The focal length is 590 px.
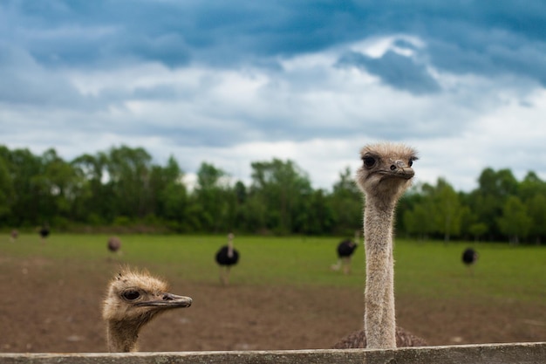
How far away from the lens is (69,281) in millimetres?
17938

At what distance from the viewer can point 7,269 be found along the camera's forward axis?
839 inches

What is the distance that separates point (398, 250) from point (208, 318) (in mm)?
29666

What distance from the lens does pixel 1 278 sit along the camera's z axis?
61.0 feet

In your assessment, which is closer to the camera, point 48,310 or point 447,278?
point 48,310

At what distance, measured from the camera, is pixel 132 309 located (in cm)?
299

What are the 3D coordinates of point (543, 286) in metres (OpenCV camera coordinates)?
(8.71, 3.37, 18.88)

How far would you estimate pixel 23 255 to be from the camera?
92.4ft

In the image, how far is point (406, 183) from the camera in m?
3.24

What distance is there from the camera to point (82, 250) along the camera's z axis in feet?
108

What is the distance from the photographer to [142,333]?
11.2ft

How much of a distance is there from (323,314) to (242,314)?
180 centimetres

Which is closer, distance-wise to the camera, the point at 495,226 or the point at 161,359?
the point at 161,359

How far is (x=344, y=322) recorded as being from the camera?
12055 mm

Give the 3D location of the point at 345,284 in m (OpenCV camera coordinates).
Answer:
(2.31, 3.24, 18.62)

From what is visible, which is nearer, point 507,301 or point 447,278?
point 507,301

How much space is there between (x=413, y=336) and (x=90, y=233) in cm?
6320

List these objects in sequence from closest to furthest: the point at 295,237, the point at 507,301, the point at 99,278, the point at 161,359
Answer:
1. the point at 161,359
2. the point at 507,301
3. the point at 99,278
4. the point at 295,237

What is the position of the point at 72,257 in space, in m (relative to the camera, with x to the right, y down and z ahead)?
(-9.21, 3.49, 27.00)

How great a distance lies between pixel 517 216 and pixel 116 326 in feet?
218

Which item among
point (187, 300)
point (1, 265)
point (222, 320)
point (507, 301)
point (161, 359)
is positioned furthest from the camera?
point (1, 265)

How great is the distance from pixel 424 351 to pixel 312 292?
1496 cm

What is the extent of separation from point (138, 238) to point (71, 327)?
42.9 m
